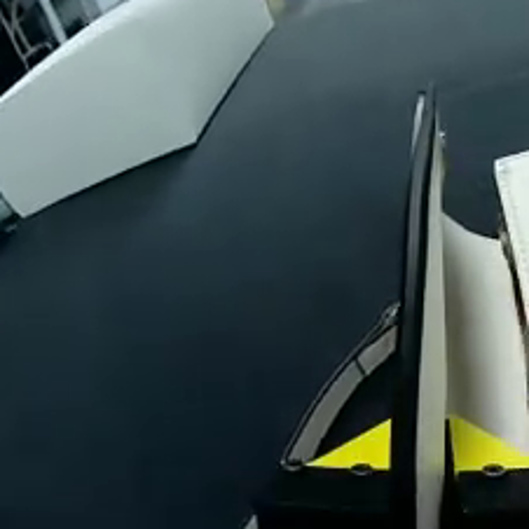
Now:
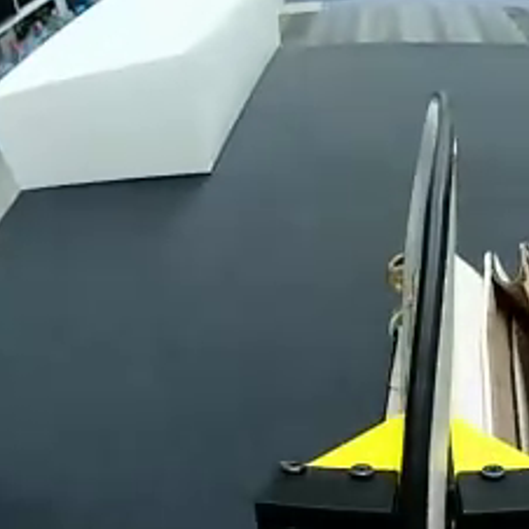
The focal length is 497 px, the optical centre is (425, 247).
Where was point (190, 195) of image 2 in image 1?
[176, 168]
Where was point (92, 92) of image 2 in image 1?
[62, 89]
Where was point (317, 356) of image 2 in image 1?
[301, 293]
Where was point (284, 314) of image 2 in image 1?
[264, 255]
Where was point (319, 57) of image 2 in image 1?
[313, 22]
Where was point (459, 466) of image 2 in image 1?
on the gripper
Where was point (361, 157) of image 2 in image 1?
[358, 87]
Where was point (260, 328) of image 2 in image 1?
[237, 277]
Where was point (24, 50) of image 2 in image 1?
hidden
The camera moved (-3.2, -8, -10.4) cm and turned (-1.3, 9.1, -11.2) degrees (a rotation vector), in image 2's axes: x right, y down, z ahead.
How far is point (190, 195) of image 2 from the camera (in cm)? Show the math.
Same point in image 1: (176, 168)
Lens distortion: too large to triangulate
Depth by eye ≈ 49.2 cm
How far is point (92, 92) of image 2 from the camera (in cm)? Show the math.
Same point in image 1: (62, 89)
Lens distortion: too large to triangulate
Depth by eye ≈ 43.3 cm
